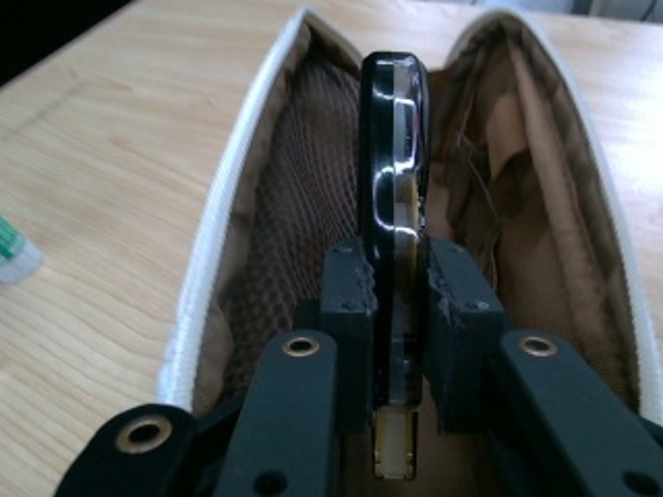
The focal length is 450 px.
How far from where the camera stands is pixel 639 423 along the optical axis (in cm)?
5.2

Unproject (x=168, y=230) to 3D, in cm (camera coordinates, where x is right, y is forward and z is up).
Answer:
(-9.3, 26.5, 1.0)

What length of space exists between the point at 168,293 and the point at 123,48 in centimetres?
29.3

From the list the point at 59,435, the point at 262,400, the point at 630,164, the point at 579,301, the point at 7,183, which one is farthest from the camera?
the point at 7,183

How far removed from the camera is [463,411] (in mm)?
76

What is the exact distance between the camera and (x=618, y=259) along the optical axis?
90mm

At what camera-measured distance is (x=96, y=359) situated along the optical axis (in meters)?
0.221

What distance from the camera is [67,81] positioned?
1.302ft

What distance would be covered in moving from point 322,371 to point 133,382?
6.93 inches

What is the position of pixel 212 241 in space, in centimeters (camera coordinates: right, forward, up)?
(-2.6, 10.1, 0.2)

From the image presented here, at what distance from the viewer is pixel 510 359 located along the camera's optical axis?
66 mm

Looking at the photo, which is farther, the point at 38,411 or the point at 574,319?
the point at 38,411

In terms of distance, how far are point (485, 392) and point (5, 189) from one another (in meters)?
0.352

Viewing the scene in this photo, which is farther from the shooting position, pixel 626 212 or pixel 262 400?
pixel 626 212

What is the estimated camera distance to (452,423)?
7.7 cm

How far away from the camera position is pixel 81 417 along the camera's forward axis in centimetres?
20.4

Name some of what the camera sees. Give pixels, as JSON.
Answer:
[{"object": "open white pouch", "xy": [228, 208]}]

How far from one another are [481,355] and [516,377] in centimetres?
1.1
